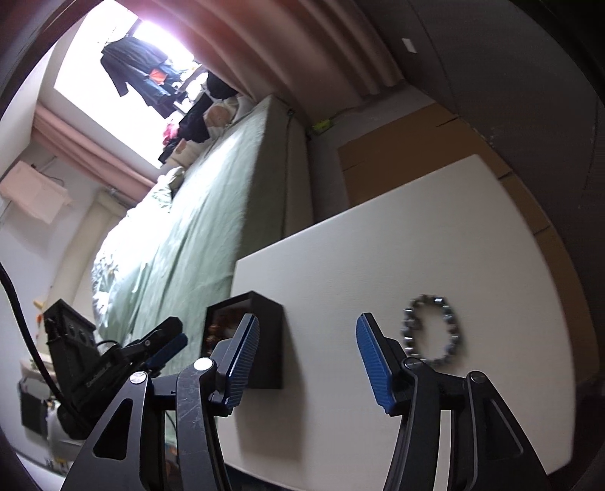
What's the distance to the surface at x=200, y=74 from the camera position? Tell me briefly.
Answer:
That's 1163 millimeters.
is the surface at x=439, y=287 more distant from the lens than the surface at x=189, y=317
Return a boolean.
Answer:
False
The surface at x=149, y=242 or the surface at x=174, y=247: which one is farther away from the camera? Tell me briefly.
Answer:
The surface at x=149, y=242 is the more distant one.
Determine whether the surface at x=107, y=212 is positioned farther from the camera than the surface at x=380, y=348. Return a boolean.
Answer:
True
